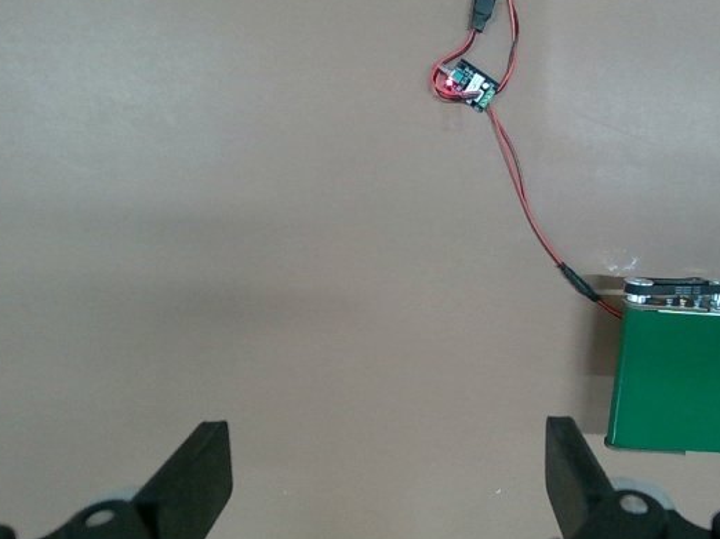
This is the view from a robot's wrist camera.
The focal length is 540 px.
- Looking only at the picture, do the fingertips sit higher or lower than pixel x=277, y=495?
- Higher
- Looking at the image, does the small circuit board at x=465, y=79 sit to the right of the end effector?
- Yep
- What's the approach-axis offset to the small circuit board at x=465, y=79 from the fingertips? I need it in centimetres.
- Approx. 40 centimetres
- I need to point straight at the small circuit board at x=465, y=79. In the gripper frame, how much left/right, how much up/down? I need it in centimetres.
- Right: 5 centimetres, up: 18 centimetres
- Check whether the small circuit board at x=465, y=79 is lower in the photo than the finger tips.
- Nope
